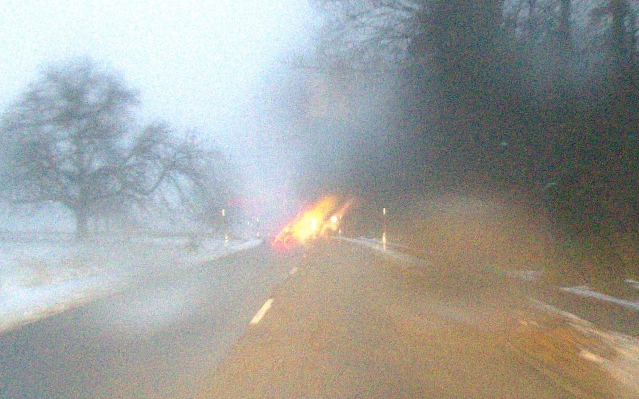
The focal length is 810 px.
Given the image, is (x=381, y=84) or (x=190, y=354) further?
(x=381, y=84)

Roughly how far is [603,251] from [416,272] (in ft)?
20.2

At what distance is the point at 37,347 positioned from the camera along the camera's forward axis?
10.3 meters

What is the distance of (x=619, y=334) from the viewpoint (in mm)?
10741

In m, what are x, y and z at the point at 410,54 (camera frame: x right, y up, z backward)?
(2.84, 4.33, -25.20)

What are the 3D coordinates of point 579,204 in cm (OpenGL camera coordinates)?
(702, -12, -2146)

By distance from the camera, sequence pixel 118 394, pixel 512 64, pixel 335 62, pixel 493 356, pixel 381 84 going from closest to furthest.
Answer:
1. pixel 118 394
2. pixel 493 356
3. pixel 512 64
4. pixel 381 84
5. pixel 335 62

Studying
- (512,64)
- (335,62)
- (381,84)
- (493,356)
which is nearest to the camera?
(493,356)

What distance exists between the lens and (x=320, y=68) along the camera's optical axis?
34926 mm

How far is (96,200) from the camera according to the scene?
45.6 meters

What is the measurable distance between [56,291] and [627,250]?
13.0 metres

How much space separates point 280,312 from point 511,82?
15.4 m

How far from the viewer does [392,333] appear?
11.5m

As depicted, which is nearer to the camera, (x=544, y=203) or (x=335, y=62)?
(x=544, y=203)

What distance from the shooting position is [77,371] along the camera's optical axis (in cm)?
843

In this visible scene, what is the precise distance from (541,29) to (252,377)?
758 inches

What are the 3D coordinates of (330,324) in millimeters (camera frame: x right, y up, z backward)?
(173, -1835, -12379)

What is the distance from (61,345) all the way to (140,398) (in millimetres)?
3636

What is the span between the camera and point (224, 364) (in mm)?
8836

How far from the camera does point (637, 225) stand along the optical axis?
2178 cm

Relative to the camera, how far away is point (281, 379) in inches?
318

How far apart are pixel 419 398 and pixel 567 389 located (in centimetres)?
150
